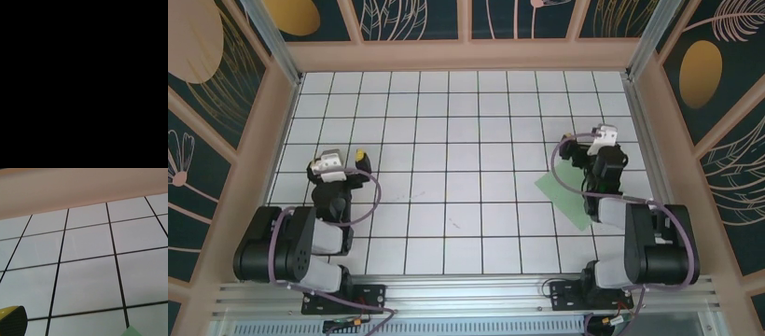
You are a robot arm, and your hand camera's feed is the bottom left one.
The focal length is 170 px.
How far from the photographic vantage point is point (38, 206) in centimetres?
47.2

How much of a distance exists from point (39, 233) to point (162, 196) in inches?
12.22

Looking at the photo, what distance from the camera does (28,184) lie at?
1.441 ft

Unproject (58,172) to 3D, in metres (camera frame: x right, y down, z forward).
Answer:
(-0.062, -0.195, 0.418)

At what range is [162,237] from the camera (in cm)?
29.3

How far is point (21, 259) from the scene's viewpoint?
0.331 metres

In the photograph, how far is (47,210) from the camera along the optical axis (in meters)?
0.476

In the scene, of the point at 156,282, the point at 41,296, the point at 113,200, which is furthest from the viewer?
the point at 113,200

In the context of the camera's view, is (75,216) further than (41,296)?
Yes

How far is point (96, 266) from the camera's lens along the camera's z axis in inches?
10.84

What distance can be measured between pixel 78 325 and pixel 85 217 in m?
0.256

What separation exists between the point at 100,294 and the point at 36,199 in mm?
337

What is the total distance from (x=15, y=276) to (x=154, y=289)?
0.226 meters

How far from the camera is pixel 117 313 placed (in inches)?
8.21

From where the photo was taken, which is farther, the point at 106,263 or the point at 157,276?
the point at 106,263

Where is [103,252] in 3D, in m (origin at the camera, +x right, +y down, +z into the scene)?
(0.036, 0.000, 0.297)

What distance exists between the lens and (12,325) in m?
0.086

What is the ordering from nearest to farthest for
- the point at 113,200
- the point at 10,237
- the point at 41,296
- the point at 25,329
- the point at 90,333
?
1. the point at 25,329
2. the point at 90,333
3. the point at 41,296
4. the point at 10,237
5. the point at 113,200

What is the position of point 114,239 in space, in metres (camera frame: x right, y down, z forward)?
(0.059, -0.023, 0.316)

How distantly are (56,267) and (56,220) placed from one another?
159 mm

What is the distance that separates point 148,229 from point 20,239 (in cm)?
27.5

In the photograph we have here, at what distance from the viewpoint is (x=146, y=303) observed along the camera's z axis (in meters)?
0.209
